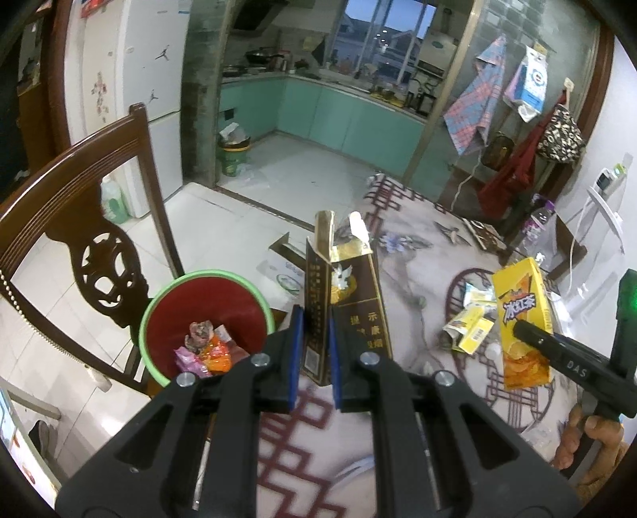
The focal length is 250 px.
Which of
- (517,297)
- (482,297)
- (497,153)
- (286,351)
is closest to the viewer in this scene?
(286,351)

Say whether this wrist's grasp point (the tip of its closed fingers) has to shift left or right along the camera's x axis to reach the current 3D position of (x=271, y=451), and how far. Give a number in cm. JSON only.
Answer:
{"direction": "left", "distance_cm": 5.2}

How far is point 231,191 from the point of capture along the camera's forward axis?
171.8 cm

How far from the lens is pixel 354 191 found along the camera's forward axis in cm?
212.0

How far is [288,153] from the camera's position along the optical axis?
236.0 cm

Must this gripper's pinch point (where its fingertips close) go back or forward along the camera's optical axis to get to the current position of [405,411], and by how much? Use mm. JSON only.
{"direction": "back", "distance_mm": 79}

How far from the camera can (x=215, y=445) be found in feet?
0.133

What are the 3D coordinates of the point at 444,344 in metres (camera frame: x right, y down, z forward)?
(0.222, 0.165, 0.364)

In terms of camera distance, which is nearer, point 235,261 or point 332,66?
point 235,261

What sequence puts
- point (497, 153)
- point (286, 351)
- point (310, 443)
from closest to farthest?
point (286, 351)
point (310, 443)
point (497, 153)

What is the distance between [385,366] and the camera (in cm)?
7.2

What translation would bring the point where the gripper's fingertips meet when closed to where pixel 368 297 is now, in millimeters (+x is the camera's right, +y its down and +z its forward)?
(26, -11, -10)

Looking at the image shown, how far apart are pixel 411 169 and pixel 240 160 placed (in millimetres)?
1342

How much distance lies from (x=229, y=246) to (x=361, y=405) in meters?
1.411

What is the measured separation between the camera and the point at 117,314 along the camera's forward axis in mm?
374

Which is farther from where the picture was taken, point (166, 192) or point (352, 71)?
point (352, 71)

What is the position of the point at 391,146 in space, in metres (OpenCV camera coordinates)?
(0.790, -1.111, 2.378)

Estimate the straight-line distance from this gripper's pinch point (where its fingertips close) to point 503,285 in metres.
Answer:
0.215

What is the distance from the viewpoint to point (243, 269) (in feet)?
4.210

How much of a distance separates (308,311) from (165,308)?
1.386 ft

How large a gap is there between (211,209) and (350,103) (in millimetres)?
1790

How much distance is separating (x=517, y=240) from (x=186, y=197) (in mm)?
1884

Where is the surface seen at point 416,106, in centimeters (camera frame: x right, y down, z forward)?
(111.6, -160.9, 225.0)

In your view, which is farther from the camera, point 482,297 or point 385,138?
point 385,138

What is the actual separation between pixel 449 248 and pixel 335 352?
0.589m

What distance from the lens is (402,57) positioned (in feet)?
6.907

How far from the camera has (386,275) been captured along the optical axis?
0.446m
